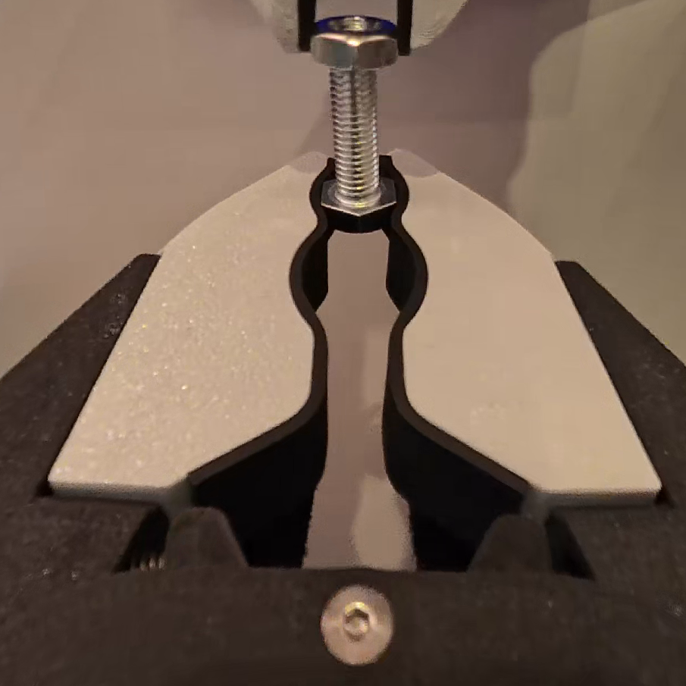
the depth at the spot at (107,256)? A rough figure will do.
0.28m
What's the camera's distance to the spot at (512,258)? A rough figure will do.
0.10m
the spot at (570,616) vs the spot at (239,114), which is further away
the spot at (239,114)
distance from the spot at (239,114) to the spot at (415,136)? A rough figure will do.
0.09m
